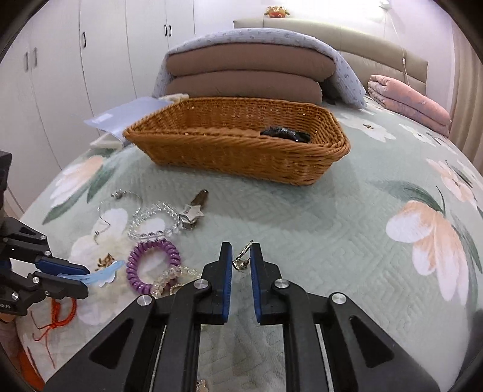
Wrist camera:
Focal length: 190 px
the booklet at [130, 116] camera depth = 384 mm.
viewer distance to the spot at [135, 149] = 313 mm.
viewer distance to the small silver earring at [243, 258] = 146 mm.
camera-to-spot at [209, 288] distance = 76 mm.
distance from camera to the spot at [394, 242] = 140 mm.
